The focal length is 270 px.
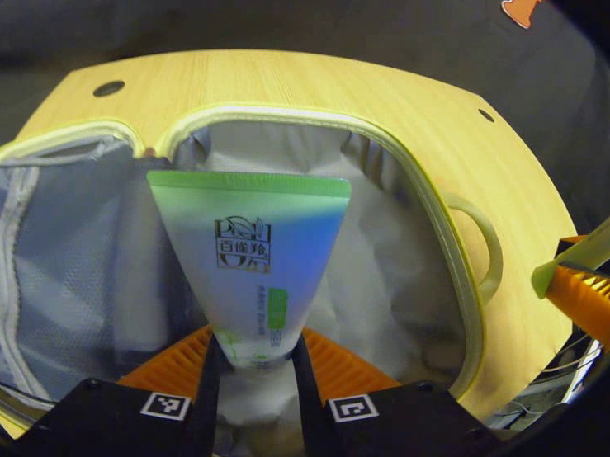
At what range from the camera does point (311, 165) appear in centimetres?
24.3

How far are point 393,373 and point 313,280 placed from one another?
0.586 ft

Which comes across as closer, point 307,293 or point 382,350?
point 307,293

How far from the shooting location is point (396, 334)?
0.20 meters

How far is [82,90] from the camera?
0.25 m

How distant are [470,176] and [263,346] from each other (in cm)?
43.3

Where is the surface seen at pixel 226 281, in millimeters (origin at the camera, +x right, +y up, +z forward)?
(-23, -18, 74)

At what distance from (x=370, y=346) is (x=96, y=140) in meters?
0.30

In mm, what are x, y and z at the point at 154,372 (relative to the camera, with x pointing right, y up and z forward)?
(-58, -70, 80)

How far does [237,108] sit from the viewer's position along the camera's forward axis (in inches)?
7.74

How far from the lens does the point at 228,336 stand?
9.7 centimetres

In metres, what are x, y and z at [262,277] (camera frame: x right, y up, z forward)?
(-0.012, -0.016, 0.072)

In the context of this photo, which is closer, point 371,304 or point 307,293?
point 307,293

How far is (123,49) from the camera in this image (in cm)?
28.7

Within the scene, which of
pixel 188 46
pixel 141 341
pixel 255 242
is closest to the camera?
pixel 255 242

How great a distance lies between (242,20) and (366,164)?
0.39 metres

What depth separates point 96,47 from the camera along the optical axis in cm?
24.7

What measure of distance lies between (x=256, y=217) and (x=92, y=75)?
0.53 metres

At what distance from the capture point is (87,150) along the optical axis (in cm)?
15.6

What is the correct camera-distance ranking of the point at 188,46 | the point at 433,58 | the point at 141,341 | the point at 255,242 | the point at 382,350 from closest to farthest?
the point at 255,242 < the point at 141,341 < the point at 382,350 < the point at 188,46 < the point at 433,58

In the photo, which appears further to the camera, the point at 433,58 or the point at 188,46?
the point at 433,58

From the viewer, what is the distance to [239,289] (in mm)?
76

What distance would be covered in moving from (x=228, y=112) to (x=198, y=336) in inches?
7.62
